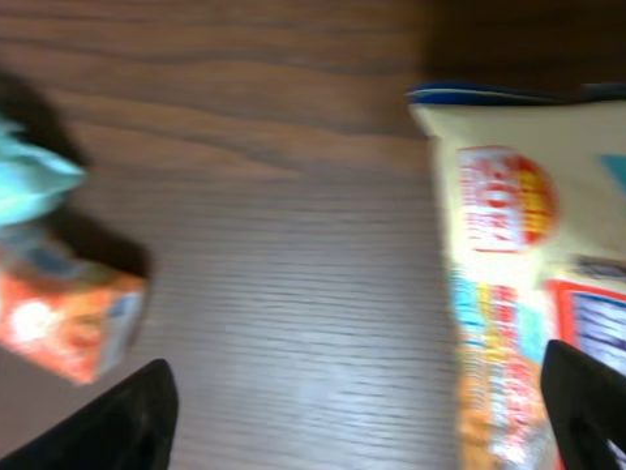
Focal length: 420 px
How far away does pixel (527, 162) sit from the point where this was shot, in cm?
13.1
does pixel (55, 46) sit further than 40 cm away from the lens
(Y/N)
N
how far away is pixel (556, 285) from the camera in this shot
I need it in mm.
133
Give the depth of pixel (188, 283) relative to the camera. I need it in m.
0.223
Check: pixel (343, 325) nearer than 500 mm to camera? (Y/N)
Y
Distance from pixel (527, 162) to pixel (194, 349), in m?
0.185
